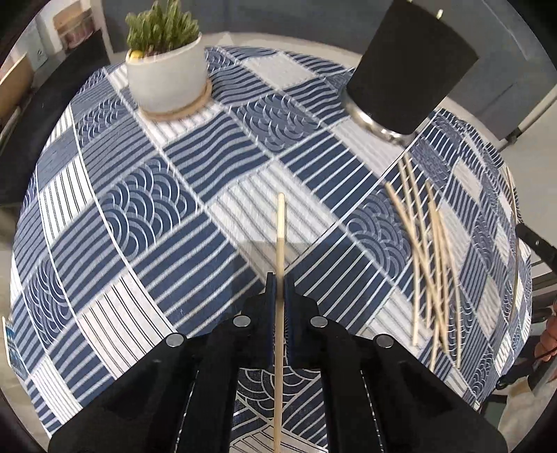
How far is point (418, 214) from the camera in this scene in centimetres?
19.1

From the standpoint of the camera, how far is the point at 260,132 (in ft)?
0.606

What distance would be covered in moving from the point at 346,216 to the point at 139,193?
17.1 cm

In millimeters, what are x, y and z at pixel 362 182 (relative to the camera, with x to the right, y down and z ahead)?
(80, -42, 188)

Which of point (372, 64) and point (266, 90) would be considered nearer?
point (372, 64)

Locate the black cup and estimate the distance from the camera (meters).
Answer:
(411, 66), 0.128 meters

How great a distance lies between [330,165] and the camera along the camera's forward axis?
0.612 feet

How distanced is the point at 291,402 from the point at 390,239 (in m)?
0.158

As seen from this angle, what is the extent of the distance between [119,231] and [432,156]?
0.371 m

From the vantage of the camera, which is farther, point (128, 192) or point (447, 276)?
point (447, 276)

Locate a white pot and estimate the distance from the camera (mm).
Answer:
(167, 80), 127 mm

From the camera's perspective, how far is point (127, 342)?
11.0cm

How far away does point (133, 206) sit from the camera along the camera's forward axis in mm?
142

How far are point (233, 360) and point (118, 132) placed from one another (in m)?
0.228

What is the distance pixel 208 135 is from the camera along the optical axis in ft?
0.570

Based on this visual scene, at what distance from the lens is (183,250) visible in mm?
140

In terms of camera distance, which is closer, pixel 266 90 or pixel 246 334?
pixel 246 334

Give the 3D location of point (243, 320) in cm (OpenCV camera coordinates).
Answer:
(-1.4, 3.7, 7.9)

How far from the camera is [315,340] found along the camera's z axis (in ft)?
0.238
